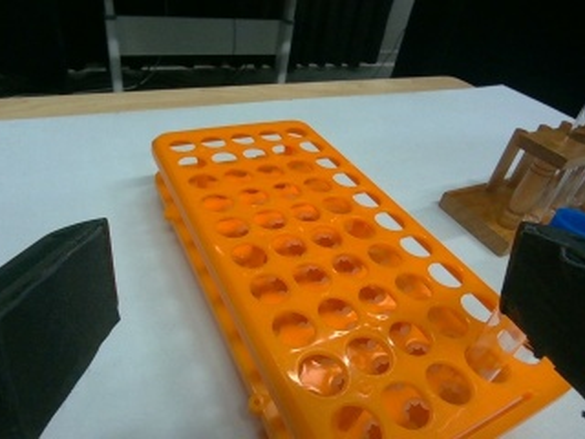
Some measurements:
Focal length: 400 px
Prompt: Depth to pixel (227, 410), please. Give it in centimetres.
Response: Around 18.1 centimetres.

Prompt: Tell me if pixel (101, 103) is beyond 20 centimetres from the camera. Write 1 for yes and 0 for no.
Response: 1

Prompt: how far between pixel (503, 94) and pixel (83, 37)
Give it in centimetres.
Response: Around 194.2 centimetres.

